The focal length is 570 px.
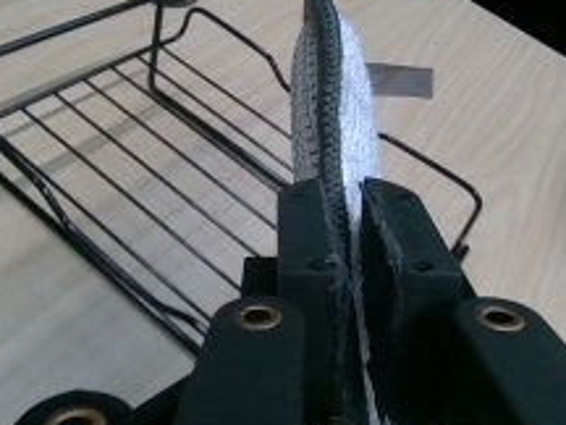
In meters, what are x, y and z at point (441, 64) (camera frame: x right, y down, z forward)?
(0.127, -0.118, 0.446)

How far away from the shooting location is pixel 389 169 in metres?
0.348

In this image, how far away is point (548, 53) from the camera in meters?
0.506

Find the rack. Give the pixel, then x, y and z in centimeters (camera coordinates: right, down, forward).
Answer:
[119,127], at (-8.9, -4.7, 31.2)

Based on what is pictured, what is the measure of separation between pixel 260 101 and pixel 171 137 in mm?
69

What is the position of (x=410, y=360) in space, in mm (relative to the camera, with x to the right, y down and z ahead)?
(18, 21, 81)

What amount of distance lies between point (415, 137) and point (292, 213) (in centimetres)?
29.9

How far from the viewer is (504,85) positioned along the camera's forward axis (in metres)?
0.450

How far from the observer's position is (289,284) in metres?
0.079

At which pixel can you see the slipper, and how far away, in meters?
(334,98), 0.132 meters

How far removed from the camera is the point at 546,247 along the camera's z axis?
1.119 ft

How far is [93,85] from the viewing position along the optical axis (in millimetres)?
322

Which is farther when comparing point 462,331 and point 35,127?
point 35,127

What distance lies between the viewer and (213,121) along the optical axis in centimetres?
33.3

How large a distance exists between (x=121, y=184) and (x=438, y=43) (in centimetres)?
30.2

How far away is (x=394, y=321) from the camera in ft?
0.261

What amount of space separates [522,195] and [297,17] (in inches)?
8.33

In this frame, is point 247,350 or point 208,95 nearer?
point 247,350
